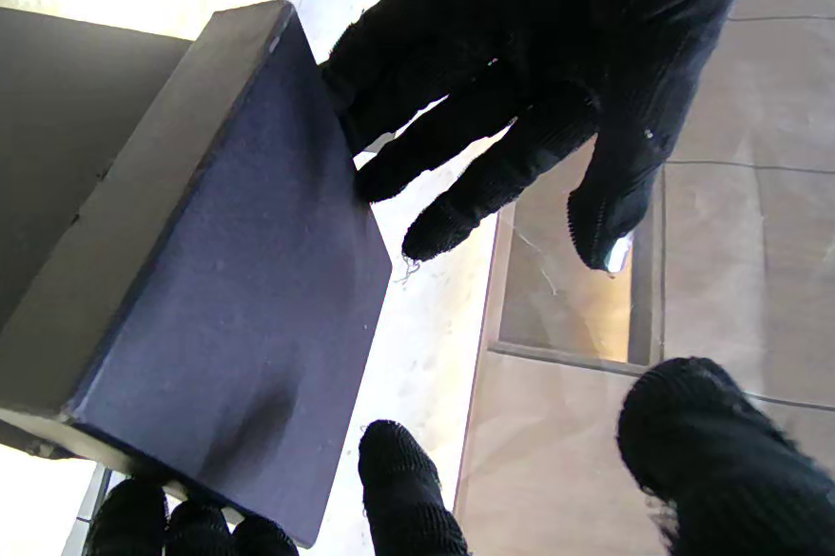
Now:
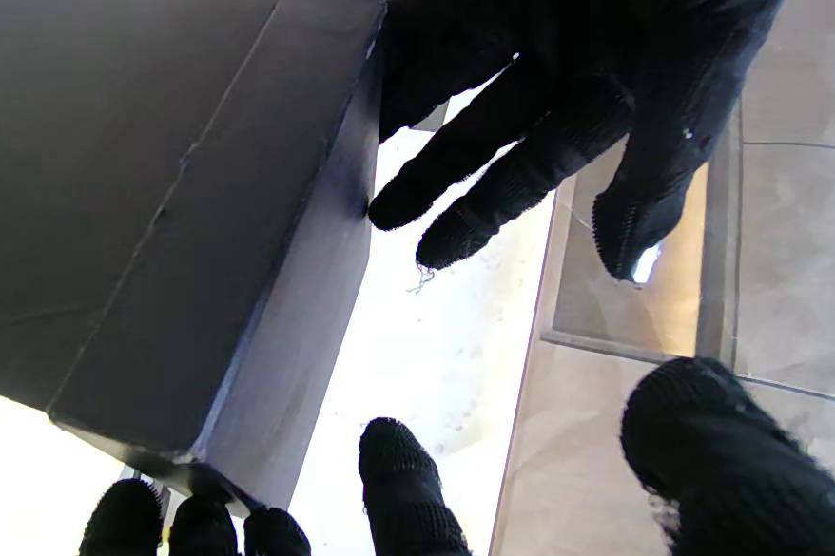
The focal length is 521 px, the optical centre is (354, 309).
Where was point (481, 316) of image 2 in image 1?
[433, 330]
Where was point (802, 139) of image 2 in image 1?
[717, 158]
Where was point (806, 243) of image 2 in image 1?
[723, 254]
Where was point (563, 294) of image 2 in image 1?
[508, 306]
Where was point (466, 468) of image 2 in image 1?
hidden
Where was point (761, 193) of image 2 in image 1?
[682, 208]
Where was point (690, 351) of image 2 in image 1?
[623, 356]
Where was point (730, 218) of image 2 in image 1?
[656, 231]
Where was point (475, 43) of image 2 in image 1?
moved
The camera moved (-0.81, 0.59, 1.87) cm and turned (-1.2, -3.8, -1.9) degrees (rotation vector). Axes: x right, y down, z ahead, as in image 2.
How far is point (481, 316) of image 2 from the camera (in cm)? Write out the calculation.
Match in image 1: (433, 330)
Lens distortion: small
Corrected for the turn = (433, 330) rotated by (1.2, 3.8, 1.9) degrees = (468, 322)
Shift in x = 468 - 481 = -13 px
Pixels from centre = 468 - 354 = 114 px
Depth = (focal length · move right - pixels from centre · move ahead) / shift = (521 · (-0.81) - 114 · 1.87) / (-13) = (-422.01 - 213.18) / (-13) = -635.19 / (-13) = 48.9 cm
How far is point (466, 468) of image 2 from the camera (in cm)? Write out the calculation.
Match in image 1: hidden, so can't triangulate
Depth ≈ 43.5 cm
